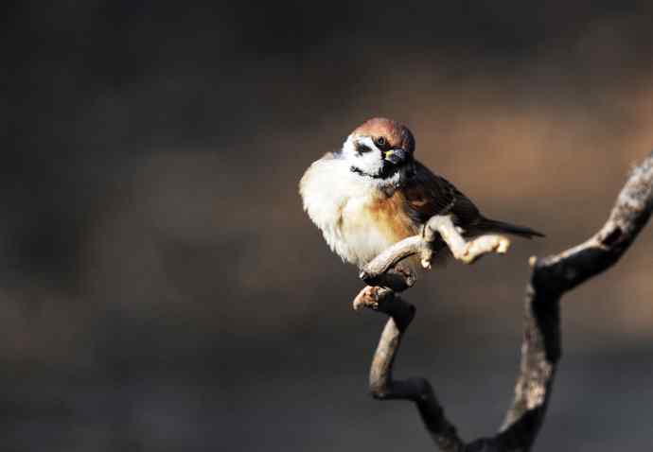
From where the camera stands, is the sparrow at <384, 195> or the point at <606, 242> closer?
the point at <606, 242>
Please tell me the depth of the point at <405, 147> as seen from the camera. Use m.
0.574m
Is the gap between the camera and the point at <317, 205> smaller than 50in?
yes
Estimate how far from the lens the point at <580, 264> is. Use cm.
44.2cm
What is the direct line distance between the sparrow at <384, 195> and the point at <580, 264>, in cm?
20.4cm
